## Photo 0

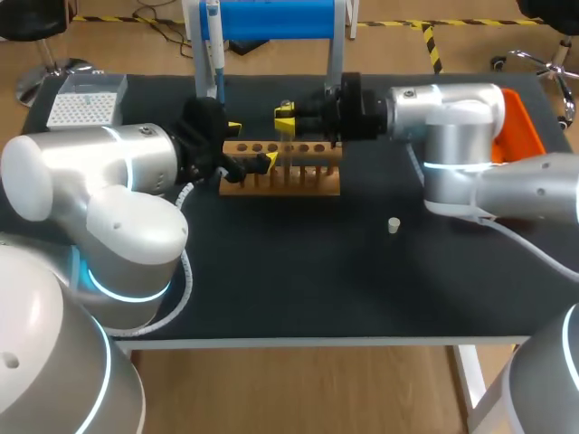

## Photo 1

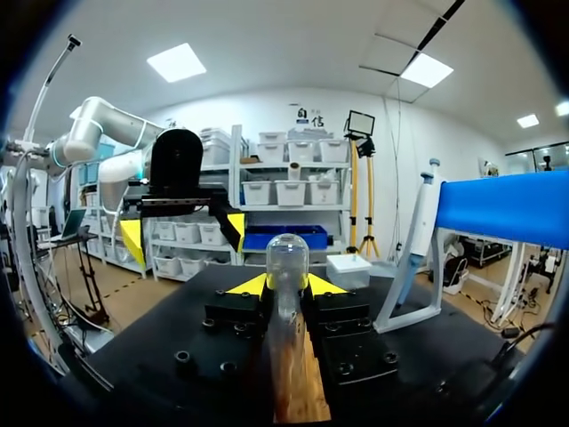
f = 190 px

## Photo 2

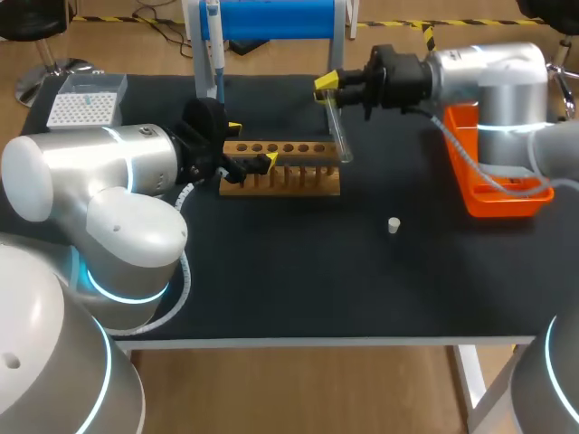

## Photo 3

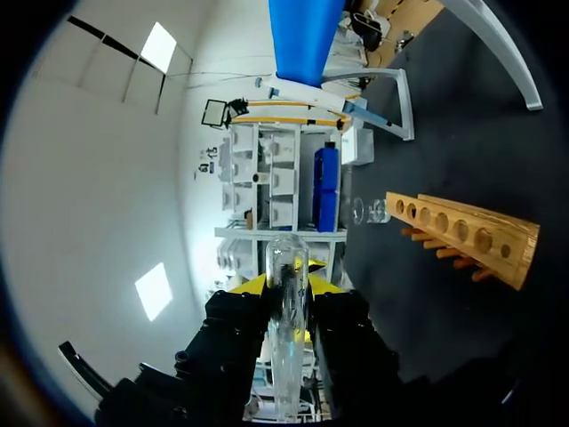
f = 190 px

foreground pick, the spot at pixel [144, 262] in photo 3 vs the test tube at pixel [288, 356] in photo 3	The test tube at pixel [288, 356] in photo 3.
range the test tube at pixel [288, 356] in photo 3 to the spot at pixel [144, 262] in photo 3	2.4 metres.
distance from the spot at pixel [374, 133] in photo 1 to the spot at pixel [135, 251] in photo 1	2.8 metres.
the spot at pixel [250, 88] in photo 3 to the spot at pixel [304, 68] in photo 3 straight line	2.5 metres.
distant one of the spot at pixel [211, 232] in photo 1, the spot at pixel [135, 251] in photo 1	The spot at pixel [211, 232] in photo 1.
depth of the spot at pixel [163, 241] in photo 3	2.1 metres.
